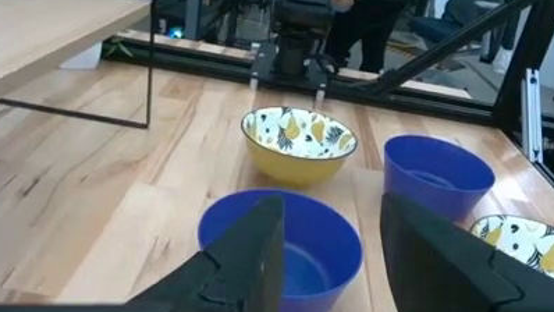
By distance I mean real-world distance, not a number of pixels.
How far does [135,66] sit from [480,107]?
0.601 meters

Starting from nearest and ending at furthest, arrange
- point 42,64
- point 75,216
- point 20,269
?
point 42,64, point 20,269, point 75,216

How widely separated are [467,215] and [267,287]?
0.449 meters

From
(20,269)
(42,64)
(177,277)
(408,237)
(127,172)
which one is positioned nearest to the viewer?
(177,277)

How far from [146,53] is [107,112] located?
22.3cm

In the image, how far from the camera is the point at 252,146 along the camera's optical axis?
47.9 cm

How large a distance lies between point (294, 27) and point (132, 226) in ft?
1.377

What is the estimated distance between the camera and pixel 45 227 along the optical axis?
0.377 meters

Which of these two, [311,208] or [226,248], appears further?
[311,208]

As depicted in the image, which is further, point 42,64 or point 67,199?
point 67,199

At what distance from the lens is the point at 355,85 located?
756 millimetres

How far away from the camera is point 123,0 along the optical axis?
0.467 meters

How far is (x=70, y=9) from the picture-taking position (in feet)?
1.316

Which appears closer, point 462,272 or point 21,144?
point 462,272

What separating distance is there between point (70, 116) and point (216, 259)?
0.544m

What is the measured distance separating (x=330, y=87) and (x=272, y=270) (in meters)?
0.693

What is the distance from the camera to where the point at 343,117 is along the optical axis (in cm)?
69.0

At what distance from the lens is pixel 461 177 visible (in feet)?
1.727

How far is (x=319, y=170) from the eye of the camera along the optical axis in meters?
0.467

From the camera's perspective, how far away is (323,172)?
47.2 centimetres

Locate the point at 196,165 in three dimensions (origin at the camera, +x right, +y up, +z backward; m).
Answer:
(-0.087, -0.010, -0.501)

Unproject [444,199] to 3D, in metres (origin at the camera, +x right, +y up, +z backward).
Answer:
(0.172, -0.045, -0.458)

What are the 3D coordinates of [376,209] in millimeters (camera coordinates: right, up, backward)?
(106, -57, -478)
